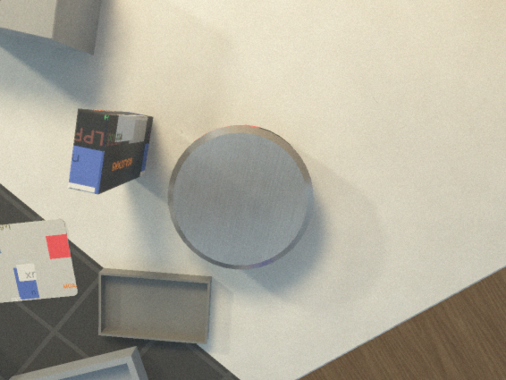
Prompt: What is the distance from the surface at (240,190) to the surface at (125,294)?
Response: 11.6 centimeters

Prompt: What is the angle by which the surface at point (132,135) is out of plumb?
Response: 0 deg

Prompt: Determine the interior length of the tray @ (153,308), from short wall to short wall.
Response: 7.0 centimeters

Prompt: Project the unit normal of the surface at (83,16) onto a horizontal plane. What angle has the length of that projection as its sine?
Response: 90 deg

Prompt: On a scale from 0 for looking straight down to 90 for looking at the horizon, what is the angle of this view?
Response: 8 deg

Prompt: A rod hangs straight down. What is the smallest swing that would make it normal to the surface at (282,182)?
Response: 0 deg

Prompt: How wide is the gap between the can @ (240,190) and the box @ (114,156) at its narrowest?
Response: 2.2 centimeters

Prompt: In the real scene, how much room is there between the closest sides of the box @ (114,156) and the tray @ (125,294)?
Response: 6.5 centimeters

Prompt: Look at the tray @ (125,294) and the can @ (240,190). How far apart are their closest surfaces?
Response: 1.9 centimeters

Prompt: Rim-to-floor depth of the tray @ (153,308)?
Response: 0.8 centimeters

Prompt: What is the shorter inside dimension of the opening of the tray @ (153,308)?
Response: 4.1 centimeters

